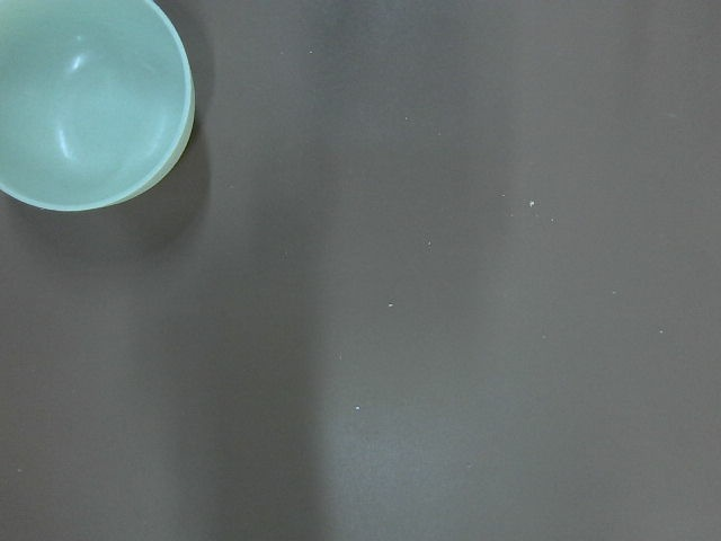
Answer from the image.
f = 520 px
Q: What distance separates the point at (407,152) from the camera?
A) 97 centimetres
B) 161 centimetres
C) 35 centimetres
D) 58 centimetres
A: C
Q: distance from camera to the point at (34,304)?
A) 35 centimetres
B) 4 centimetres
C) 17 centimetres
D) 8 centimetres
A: A
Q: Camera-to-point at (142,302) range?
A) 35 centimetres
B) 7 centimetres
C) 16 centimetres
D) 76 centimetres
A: A
